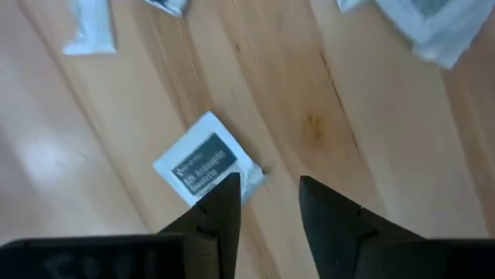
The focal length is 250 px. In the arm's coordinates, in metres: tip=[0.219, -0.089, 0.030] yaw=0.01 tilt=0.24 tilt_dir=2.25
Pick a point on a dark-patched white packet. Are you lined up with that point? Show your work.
Dark-patched white packet: pixel (207, 164)
Going straight down, the gripper lands at: (276, 167)
Offset right in the image ~ -0.040 m
Offset up in the image ~ 0.000 m
Image right, in the arm's axes = (cos(yaw), sin(yaw)) = (cos(0.01), sin(0.01)) = (1.000, 0.010)
Image up, in the arm's axes = (-sin(yaw), cos(yaw)) = (-0.010, 1.000)
Move = offset right * image right + offset up * image up = -0.040 * (1.000, 0.010) + 0.000 * (-0.010, 1.000) = (-0.040, 0.000) m
Target = tip + move = (0.219, -0.089) + (-0.040, 0.000) = (0.179, -0.089) m
Length of the move = sqrt((-0.040)**2 + 0.000**2) = 0.040 m
Lined up (within 0.02 m)? 0.040 >= 0.02, so no
